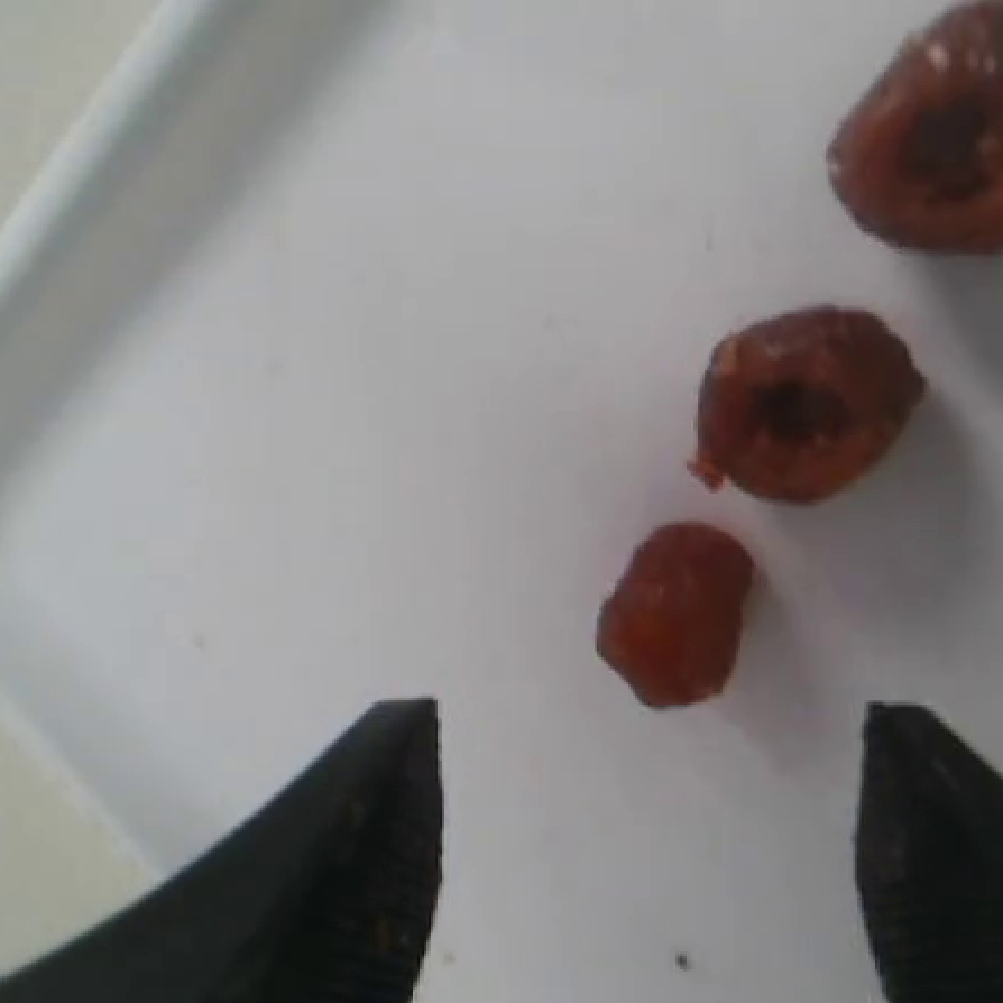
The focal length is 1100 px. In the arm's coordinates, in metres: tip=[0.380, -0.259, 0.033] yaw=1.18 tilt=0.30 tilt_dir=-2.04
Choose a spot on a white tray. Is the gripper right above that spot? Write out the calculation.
White tray: pixel (324, 357)
Where the gripper would land: (731, 649)
Error right in the picture ≈ -0.068 m
Error up in the picture ≈ 0.033 m
Picture right, in the arm's axes = (cos(yaw), sin(yaw)) = (cos(1.18), sin(1.18)) = (0.381, 0.925)
Picture up, in the arm's axes = (-sin(yaw), cos(yaw)) = (-0.925, 0.381)
Move = error right × picture right + error up × picture up = -0.068 × (0.381, 0.925) + 0.033 × (-0.925, 0.381) = (-0.056, -0.050) m
New position = tip + move = (0.380, -0.259) + (-0.056, -0.050) = (0.324, -0.309) m
Distance to move = √((-0.056)² + (-0.050)²) = 0.075 m
Lined up (within 0.02 m)? 0.075 ≥ 0.02, so no
